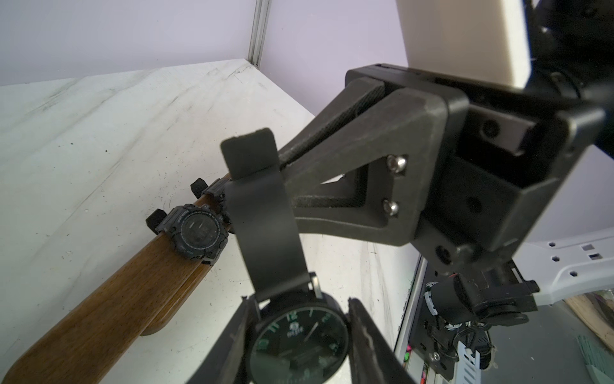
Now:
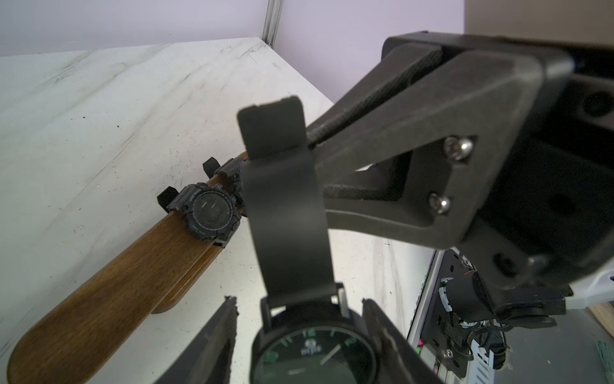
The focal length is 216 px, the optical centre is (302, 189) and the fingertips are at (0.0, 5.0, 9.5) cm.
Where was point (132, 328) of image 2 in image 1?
[122, 350]
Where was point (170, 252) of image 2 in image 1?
[159, 272]
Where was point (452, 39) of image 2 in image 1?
[394, 76]
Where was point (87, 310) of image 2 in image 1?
[77, 335]
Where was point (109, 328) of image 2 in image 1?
[99, 351]
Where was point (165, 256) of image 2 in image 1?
[154, 277]
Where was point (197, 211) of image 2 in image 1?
[185, 232]
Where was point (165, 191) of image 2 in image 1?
[154, 214]
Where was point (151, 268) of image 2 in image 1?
[140, 290]
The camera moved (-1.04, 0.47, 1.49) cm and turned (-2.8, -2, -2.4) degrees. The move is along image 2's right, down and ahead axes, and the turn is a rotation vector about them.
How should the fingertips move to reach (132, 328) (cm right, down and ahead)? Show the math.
Match in image 1: (122, 350)
Lens distortion: small
Without the rotation = (122, 350) rotated by (2.8, 2, 2.4) degrees = (134, 323)
Parallax in y = 323 - 328 = -5 px, too small to triangulate
Depth by eye ≈ 16.1 cm
Right of the camera ≈ -12.7 cm
Down from the camera ≈ 9.7 cm
Offset = (right, down, depth) - fingertips = (-12.7, 9.7, 16.1) - (0.0, 5.0, 9.5) = (-12.7, 4.7, 6.6) cm
If I closed now, would that point be between the fingertips? no
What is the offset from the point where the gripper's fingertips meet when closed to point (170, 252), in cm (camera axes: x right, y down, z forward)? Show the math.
Match in image 1: (159, 272)
Lens distortion: small
Without the rotation = (159, 272) rotated by (2.8, 2, 2.4) degrees = (169, 253)
Parallax in x = 169 - 170 = -1 px, too small to triangulate
Depth by eye ≈ 19.2 cm
Right of the camera ≈ -11.7 cm
Down from the camera ≈ 5.2 cm
Offset = (right, down, depth) - fingertips = (-11.7, 5.2, 19.2) - (0.0, 5.0, 9.5) = (-11.7, 0.2, 9.7) cm
If I closed now, would that point be between the fingertips? no
